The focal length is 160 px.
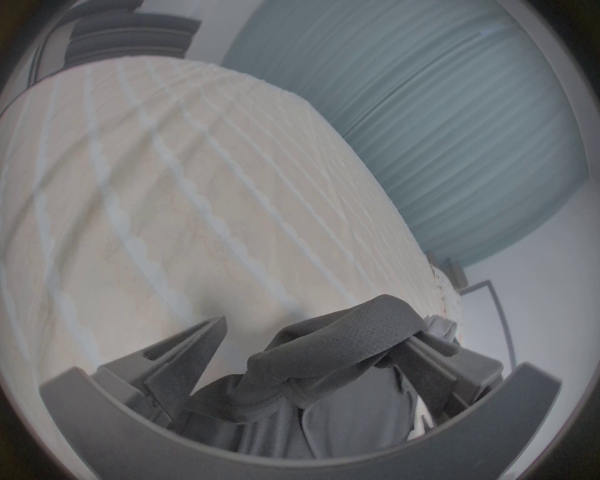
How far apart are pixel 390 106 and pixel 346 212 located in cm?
122.1

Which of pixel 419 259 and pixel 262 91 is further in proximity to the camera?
pixel 419 259

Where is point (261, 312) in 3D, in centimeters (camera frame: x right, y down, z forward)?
(-3.5, 6.9, 14.4)

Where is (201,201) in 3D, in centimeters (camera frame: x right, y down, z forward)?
(-10.1, -4.0, 15.1)

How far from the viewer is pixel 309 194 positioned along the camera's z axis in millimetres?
294

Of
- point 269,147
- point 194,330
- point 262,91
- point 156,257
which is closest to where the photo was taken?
point 194,330

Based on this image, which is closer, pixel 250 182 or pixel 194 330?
pixel 194 330

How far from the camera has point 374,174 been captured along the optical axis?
1229mm

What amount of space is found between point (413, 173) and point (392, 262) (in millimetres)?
1077

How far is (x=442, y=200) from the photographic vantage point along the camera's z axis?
3.453ft

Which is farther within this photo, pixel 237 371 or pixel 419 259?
pixel 419 259

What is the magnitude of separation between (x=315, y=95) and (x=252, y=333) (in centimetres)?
160.5

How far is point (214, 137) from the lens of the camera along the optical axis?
7.89 inches

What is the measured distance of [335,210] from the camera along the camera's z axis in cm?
33.4

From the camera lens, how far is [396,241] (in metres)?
0.573

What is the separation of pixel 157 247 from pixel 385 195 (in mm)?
1062

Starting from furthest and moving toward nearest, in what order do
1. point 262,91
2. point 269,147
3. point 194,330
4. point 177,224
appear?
1. point 262,91
2. point 269,147
3. point 177,224
4. point 194,330

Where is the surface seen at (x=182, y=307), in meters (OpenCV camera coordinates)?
(-0.090, 0.052, 0.103)

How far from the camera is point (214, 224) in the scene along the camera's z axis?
0.152m

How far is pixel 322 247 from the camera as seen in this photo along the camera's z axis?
0.248 meters

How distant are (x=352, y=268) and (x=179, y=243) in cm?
25.8

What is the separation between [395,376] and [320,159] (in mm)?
538

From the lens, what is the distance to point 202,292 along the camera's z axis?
0.390 feet
